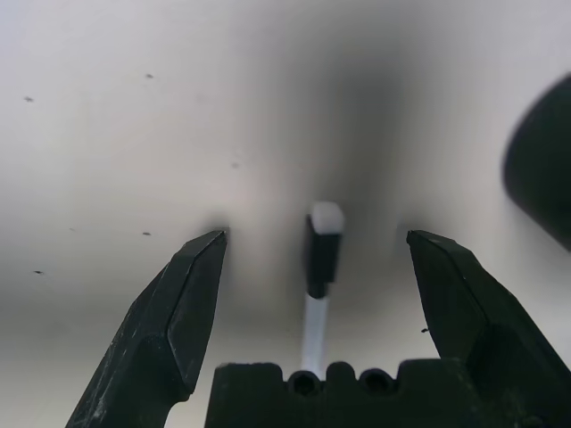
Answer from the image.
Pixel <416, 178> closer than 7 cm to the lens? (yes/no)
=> no
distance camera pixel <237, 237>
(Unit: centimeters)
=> 13.0 cm
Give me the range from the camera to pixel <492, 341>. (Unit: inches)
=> 3.1 in
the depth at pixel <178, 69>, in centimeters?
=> 9.7 cm
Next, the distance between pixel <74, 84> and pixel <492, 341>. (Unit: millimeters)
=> 123 mm
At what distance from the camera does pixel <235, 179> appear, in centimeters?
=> 11.7 cm
